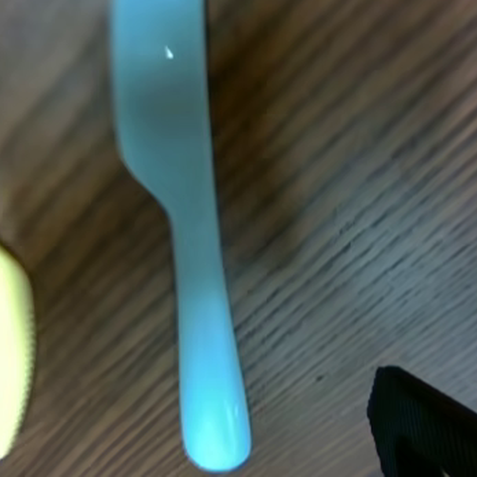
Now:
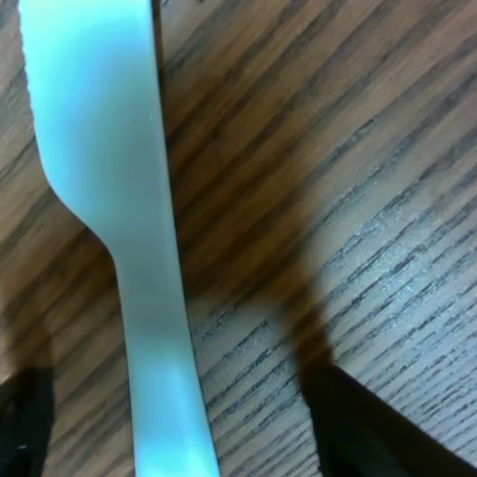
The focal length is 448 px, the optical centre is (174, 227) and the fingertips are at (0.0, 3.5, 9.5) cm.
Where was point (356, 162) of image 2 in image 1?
[345, 150]
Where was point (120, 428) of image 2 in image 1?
[166, 350]
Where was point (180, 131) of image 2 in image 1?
[222, 125]
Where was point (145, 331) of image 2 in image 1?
[191, 273]
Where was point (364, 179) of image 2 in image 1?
[352, 158]
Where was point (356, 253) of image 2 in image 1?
[346, 212]
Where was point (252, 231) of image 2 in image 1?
[271, 196]
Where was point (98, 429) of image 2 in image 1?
[149, 351]
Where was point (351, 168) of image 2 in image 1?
[342, 153]
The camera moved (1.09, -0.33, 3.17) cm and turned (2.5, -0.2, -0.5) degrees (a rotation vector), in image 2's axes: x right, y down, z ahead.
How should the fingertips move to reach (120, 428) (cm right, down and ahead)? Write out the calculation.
In image 1: (166, 350)
Lens distortion: small
Corrected for the turn = (166, 350) rotated by (-2.5, 0.2, 0.5) degrees = (166, 371)
Disparity in y = 371 - 428 = -57 px
Pixels from centre = 371 - 227 = 144 px
Depth = (focal length * move down - pixels from centre * move ahead) / disparity = (448 * (-0.33) - 144 * 3.17) / (-57) = (-147.84 - 456.48) / (-57) = -604.32 / (-57) = 10.6 cm
Right of the camera = (x - centre x) * depth / focal length = (120 - 174) * 10.6 / 448 = -1.3 cm
Down from the camera = (y - centre y) * depth / focal length = (428 - 227) * 10.6 / 448 = 4.8 cm
From the fingertips = (right, down, depth) - fingertips = (-1.3, 4.8, 10.6) - (0.0, 3.5, 9.5) = (-1.3, 1.3, 1.1) cm
If I closed now, would that point be between the fingertips? maybe
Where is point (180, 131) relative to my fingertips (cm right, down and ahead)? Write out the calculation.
In image 1: (222, 125)
Lens distortion: small
Corrected for the turn = (222, 125) rotated by (-2.5, 0.2, 0.5) degrees = (224, 146)
Disparity in x = 224 - 180 = 44 px
Pixels from centre = 224 - 174 = 50 px
Depth = (focal length * move right - pixels from centre * move ahead) / disparity = (448 * 1.09 - 50 * 3.17) / 44 = (488.32 - 158.5) / 44 = 329.82 / 44 = 7.5 cm
Right of the camera = (x - centre x) * depth / focal length = (180 - 174) * 7.5 / 448 = 0.1 cm
Down from the camera = (y - centre y) * depth / focal length = (131 - 227) * 7.5 / 448 = -1.6 cm
From the fingertips = (right, down, depth) - fingertips = (0.1, -1.6, 7.5) - (0.0, 3.5, 9.5) = (0.1, -5.1, -2.0) cm
If I closed now, would that point be between the fingertips? no
